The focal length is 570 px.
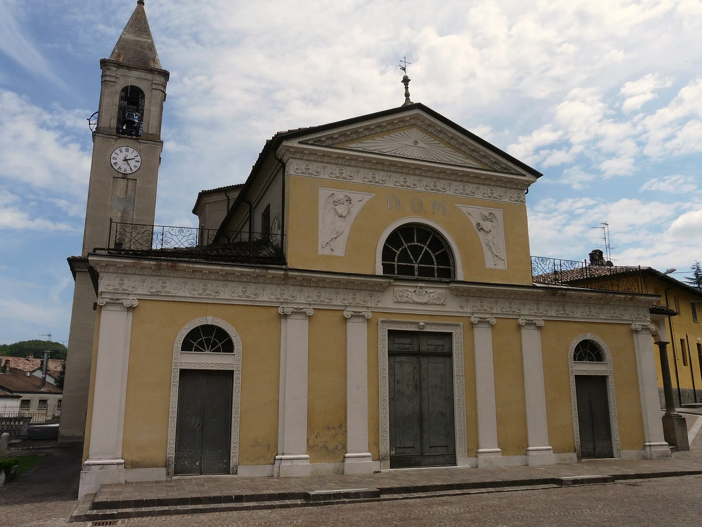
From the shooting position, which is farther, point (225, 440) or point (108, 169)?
point (108, 169)

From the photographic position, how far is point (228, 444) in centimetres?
1231

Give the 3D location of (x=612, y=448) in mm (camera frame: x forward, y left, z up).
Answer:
(15641, -7185, -5074)

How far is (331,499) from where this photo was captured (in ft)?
33.7

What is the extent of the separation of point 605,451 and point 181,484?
1123 centimetres

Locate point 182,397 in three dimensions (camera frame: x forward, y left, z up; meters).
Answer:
(12.26, 3.62, -2.89)

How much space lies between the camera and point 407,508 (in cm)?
973

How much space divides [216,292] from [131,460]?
385cm

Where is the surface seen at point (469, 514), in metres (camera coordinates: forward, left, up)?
(9.12, -1.90, -4.02)

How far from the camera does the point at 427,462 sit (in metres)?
13.8

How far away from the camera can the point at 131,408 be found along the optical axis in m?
11.7

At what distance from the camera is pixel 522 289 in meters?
15.3

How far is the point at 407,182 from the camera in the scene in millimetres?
15211

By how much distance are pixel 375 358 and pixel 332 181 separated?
4.57 m

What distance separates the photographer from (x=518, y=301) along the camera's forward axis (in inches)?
608

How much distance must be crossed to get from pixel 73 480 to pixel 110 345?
12.2 ft

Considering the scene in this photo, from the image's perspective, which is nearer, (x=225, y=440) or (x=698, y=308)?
(x=225, y=440)

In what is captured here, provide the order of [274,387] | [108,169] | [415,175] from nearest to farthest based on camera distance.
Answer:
[274,387] < [415,175] < [108,169]

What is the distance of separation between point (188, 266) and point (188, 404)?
2998 mm

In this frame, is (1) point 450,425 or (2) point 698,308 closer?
(1) point 450,425

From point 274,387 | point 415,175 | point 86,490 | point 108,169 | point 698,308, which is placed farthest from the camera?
point 698,308

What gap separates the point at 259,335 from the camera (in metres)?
13.0

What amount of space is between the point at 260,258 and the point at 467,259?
5.57m
